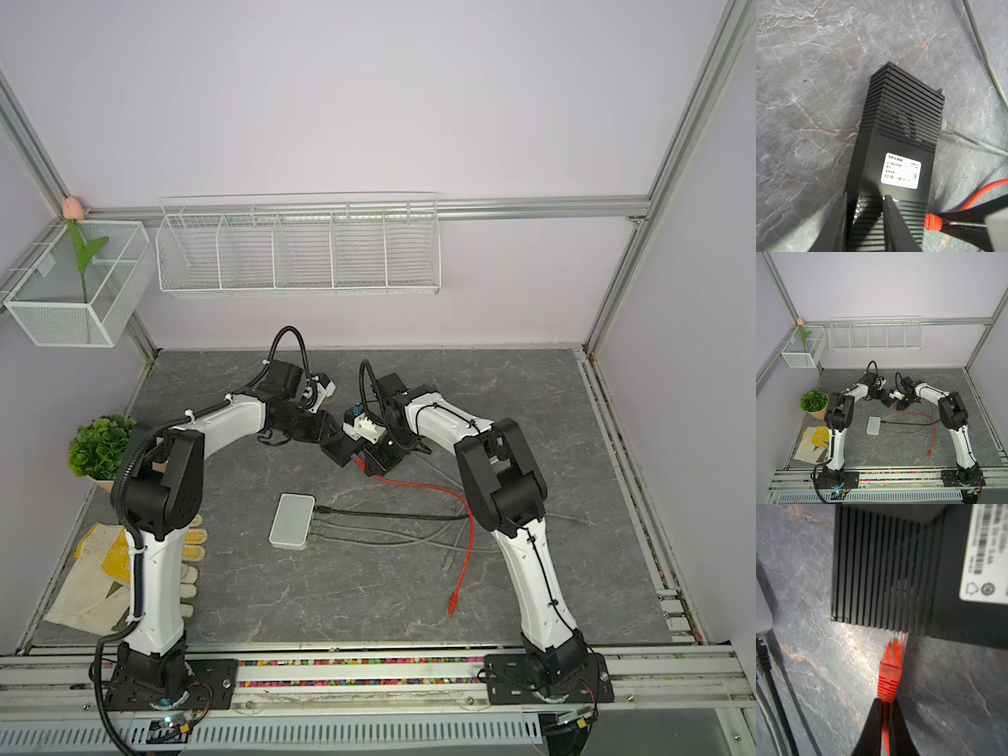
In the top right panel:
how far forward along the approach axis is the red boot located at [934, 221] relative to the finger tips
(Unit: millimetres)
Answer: Approximately 20 millimetres.
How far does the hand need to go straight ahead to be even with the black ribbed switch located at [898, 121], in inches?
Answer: Around 1.3 inches forward.
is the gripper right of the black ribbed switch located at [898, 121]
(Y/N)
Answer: N
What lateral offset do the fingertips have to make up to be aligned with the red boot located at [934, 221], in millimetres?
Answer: About 69 millimetres right.
